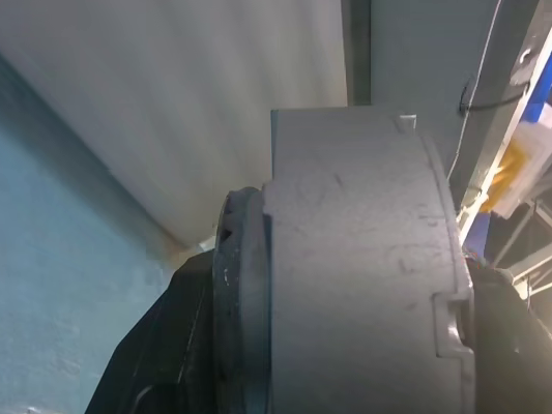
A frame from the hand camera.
In this picture, how far from the camera is the spot at (541, 148) (cm)? Number only. 56.8
Camera-to-spot at (280, 229) range (cm)? Number only. 6.6
What's the distance to the spot at (42, 173) from the camera position (cm)? Number only. 44.6
In three-dimensional space, how far apart are the spot at (429, 257) and the spot at (219, 403) (cm)? Number only. 4.5
Which is further off, the spot at (54, 205) or the spot at (382, 187)? spot at (54, 205)
